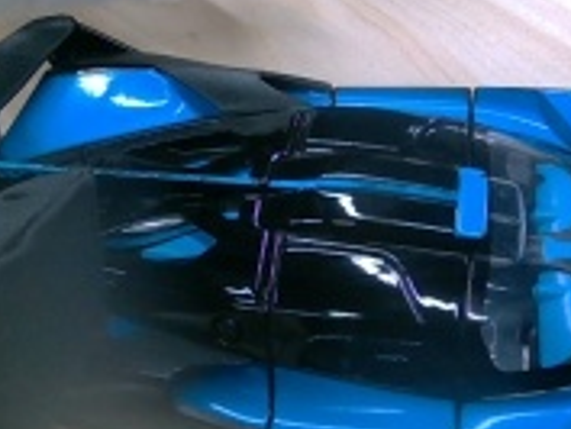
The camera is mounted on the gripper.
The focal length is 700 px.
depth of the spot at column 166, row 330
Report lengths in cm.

roughly 9.7 centimetres

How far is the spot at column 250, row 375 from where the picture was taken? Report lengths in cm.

roughly 9.6 centimetres

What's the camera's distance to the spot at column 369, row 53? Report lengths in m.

roughly 0.161 metres

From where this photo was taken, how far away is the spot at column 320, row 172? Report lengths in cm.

roughly 10.2 centimetres

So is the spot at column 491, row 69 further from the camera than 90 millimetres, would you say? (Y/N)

Y

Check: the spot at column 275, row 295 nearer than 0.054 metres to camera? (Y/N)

N

